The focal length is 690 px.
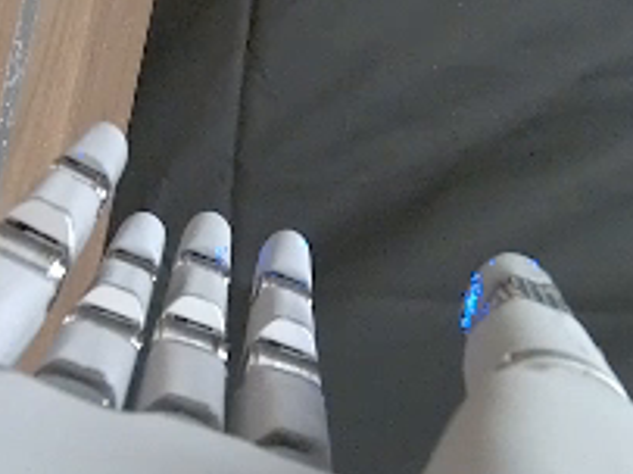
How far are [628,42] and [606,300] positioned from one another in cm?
21.6

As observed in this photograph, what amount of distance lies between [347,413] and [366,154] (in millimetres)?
207

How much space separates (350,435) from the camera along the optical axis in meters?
0.590

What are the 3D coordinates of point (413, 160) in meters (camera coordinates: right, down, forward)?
(0.081, -0.061, 0.620)

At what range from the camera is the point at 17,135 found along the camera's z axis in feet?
1.038

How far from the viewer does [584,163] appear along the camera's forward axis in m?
0.643

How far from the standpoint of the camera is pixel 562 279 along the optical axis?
63.2 centimetres

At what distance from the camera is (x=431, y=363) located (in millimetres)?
607

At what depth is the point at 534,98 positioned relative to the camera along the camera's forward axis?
641 millimetres

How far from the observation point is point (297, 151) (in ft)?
1.985

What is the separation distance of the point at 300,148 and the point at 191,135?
0.312 ft

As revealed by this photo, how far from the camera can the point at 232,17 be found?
60.5 centimetres

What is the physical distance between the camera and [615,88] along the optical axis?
653mm

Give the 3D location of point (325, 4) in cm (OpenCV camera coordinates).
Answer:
(0.5, -18.9, 61.8)

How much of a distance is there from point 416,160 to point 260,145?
0.451ft

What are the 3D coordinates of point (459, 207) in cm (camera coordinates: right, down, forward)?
(12.2, -2.3, 62.3)
